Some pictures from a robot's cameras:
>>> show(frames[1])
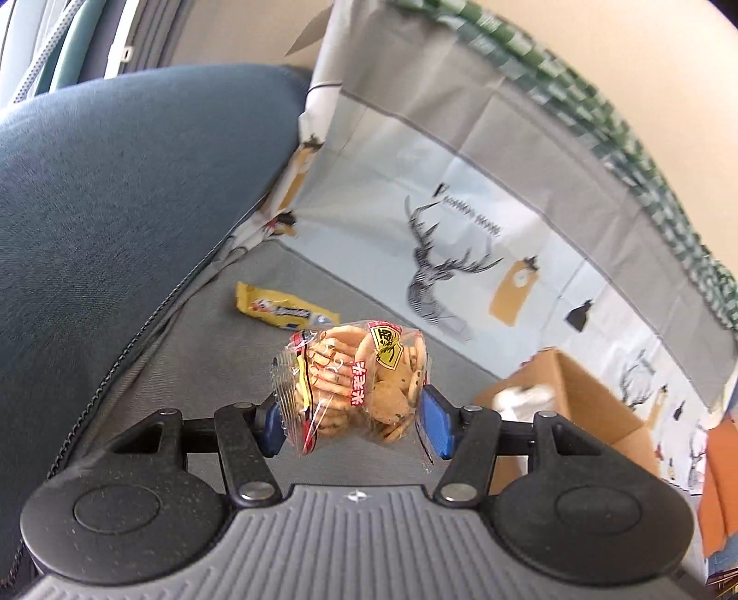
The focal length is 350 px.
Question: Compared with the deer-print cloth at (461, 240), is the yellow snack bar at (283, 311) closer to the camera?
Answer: Yes.

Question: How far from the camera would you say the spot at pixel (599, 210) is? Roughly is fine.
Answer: About 50 cm.

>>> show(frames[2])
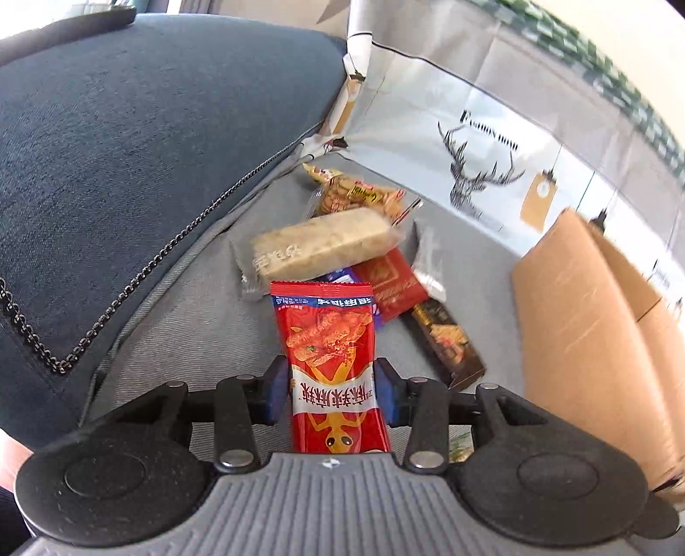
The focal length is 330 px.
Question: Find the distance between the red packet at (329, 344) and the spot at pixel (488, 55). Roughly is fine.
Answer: About 61 cm.

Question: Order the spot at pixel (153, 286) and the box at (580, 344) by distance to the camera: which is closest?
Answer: The spot at pixel (153, 286).

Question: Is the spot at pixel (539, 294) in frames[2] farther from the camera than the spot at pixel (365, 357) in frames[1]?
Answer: Yes.

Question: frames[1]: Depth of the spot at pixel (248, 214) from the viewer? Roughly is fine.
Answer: About 39 cm.

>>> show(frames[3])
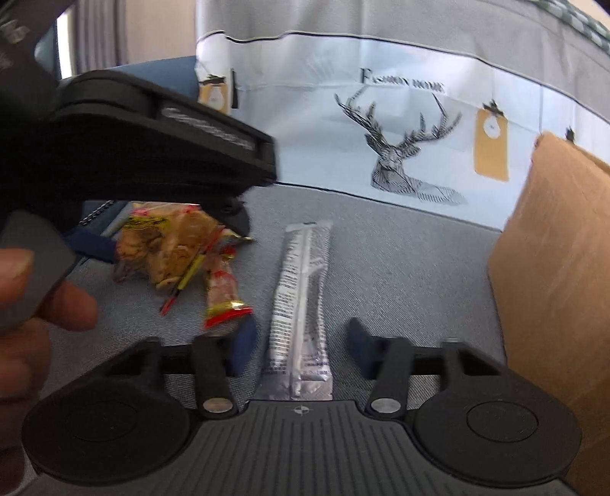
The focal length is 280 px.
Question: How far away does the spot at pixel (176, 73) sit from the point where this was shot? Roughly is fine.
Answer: About 29 cm.

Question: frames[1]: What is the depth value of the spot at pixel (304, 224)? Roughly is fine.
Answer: About 49 cm.

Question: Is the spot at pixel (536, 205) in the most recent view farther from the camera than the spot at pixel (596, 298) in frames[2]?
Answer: No.

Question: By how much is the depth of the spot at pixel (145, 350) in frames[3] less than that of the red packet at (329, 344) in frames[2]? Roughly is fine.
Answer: 8 cm.

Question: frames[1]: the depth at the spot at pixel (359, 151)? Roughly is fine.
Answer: About 48 cm.

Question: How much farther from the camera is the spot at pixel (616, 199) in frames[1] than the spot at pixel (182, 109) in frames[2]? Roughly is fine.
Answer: 35 cm.

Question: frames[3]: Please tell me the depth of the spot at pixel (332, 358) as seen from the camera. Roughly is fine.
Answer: About 14 cm.

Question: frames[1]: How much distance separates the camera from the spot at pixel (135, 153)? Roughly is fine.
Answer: About 16 cm.

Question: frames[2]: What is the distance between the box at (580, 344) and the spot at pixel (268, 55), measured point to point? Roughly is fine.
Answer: About 38 cm.

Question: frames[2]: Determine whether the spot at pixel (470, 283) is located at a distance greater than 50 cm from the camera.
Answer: No.

